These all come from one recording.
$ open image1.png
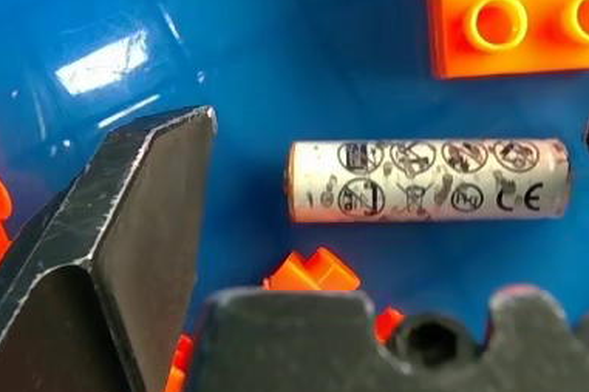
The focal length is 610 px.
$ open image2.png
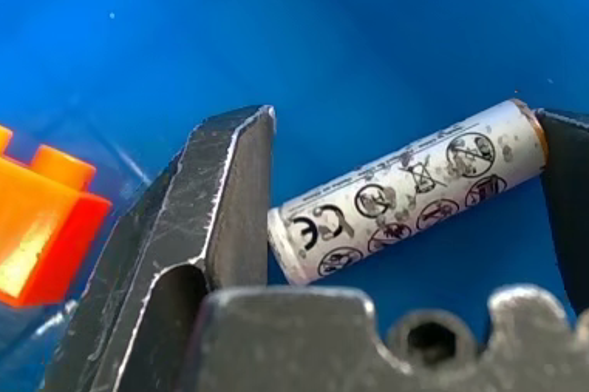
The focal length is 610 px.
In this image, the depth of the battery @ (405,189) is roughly 4.0 inches.
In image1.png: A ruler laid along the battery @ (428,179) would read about 1.8 inches.
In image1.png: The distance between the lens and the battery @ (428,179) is 3.9 inches.
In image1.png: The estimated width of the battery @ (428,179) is 0.5 inches.
